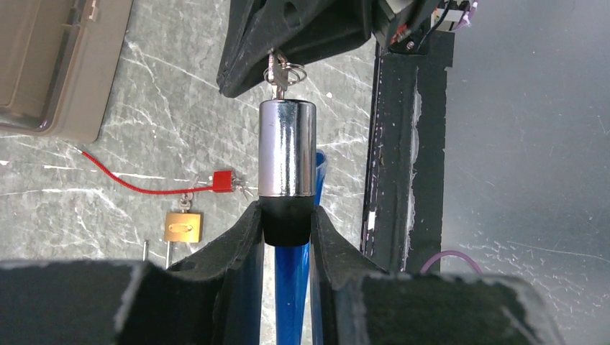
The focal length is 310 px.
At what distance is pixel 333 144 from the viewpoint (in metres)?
0.522

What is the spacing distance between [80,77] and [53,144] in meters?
0.154

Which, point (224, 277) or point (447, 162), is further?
point (447, 162)

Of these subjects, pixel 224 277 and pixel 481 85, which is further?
pixel 481 85

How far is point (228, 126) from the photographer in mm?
529

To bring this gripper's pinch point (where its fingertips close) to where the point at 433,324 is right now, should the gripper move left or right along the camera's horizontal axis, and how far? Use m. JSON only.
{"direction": "right", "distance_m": 0.019}

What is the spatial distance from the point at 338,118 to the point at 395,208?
176 millimetres

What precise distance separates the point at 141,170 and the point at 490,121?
23.44 inches

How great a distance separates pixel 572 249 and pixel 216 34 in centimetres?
69.6

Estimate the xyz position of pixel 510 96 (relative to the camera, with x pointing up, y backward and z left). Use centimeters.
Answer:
(13.3, -52.7, -35.3)

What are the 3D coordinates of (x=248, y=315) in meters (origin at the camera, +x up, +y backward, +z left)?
(-0.043, -0.095, 0.017)

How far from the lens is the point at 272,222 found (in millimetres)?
126

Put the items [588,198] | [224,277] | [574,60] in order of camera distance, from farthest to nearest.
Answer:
[574,60] > [588,198] > [224,277]

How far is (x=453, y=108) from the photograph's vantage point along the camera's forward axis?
20.65 inches

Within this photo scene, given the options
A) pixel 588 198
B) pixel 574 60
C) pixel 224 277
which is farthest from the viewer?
pixel 574 60

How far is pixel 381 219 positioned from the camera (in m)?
0.502

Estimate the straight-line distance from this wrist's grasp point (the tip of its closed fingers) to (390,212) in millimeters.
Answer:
386

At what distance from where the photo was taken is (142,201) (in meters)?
0.513

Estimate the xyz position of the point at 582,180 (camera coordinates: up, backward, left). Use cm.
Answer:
(-1.0, -50.6, -45.8)

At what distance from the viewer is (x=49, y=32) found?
1.338ft

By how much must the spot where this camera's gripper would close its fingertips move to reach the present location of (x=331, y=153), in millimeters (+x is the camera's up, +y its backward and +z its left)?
(53, -371, -51)

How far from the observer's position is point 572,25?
544mm

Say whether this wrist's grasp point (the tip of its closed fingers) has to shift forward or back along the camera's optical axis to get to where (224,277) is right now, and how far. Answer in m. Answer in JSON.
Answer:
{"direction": "back", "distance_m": 0.082}

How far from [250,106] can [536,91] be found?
1.616 feet

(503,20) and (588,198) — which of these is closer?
(588,198)

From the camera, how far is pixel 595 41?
1.770 feet

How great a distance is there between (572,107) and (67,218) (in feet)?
2.858
